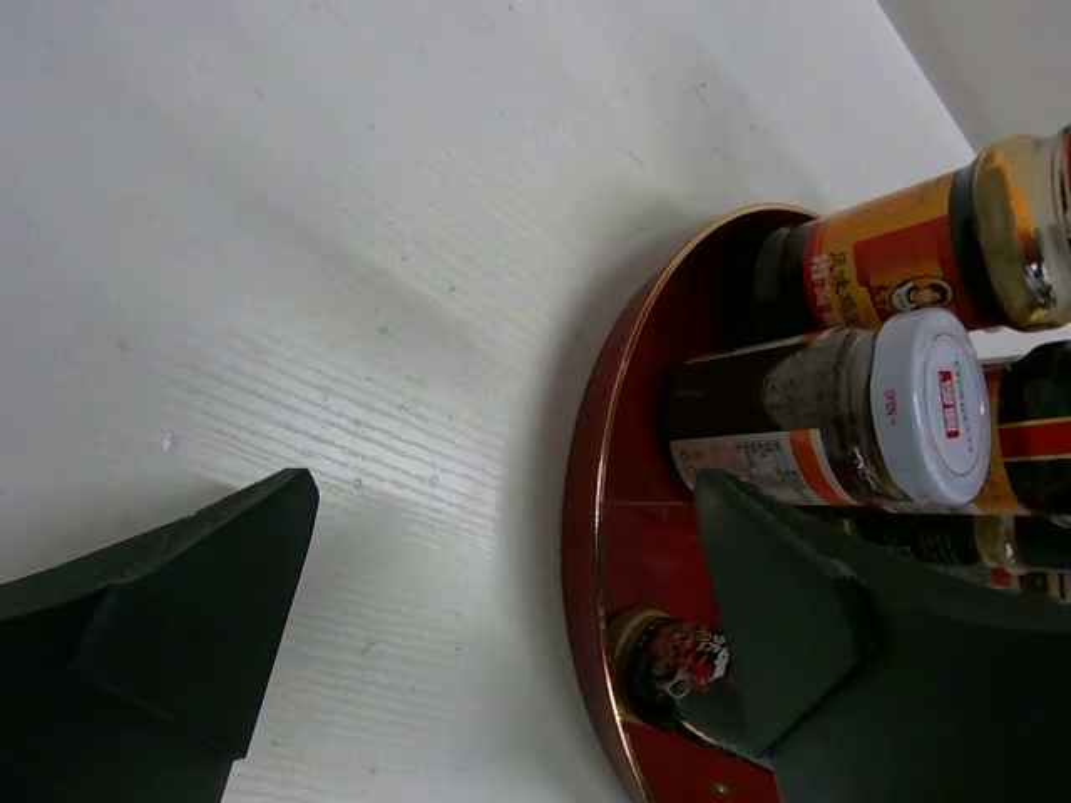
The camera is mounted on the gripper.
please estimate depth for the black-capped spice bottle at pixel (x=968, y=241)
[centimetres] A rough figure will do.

21 cm

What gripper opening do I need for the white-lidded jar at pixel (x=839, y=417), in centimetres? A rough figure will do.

6 cm

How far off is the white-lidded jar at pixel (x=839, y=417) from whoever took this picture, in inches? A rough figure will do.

8 in

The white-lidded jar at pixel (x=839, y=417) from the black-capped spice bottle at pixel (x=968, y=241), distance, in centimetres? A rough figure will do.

8 cm

